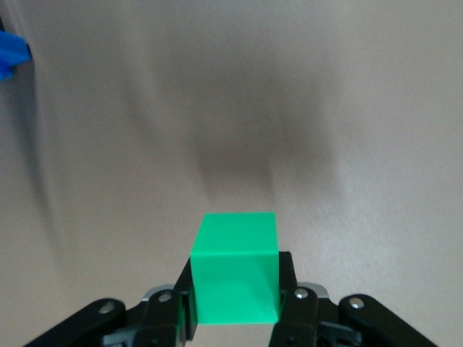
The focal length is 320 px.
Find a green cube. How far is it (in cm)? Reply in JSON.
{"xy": [235, 254], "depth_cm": 12.1}
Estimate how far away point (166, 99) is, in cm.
23.6
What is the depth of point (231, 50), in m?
0.23
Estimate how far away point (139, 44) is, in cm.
23.5
